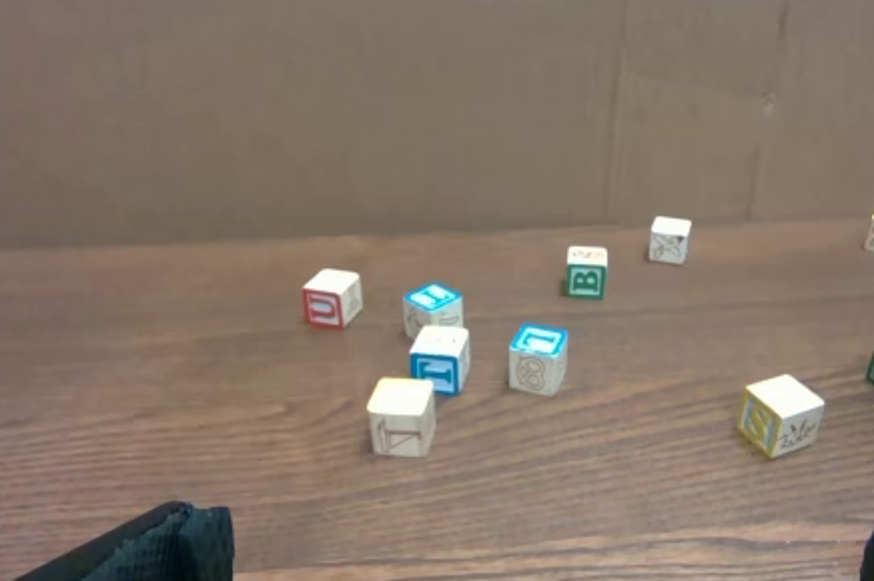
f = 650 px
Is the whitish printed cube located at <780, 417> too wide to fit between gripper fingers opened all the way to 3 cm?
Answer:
yes
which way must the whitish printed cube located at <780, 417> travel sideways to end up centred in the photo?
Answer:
left
